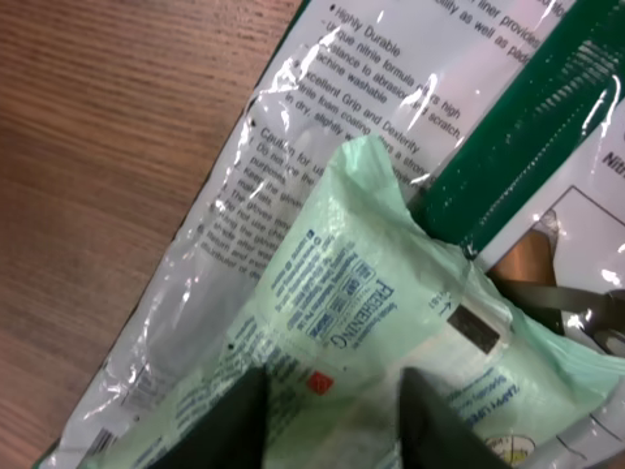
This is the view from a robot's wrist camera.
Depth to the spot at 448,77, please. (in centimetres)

9.3 centimetres

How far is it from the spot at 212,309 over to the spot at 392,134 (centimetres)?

6.9 centimetres

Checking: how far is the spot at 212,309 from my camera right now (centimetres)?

12.2 centimetres

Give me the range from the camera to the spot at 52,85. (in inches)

5.8 inches

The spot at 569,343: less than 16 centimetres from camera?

yes

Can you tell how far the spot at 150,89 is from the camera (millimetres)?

136 millimetres

